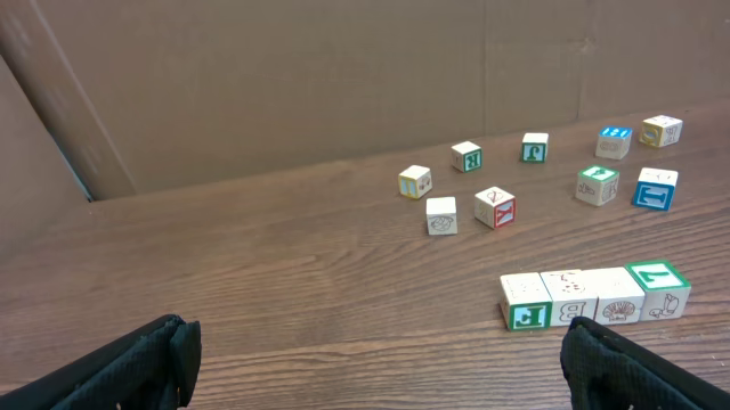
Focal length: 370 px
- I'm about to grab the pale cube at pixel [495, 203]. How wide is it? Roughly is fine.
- 41 millimeters.
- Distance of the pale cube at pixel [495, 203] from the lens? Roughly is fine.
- 378 millimeters.
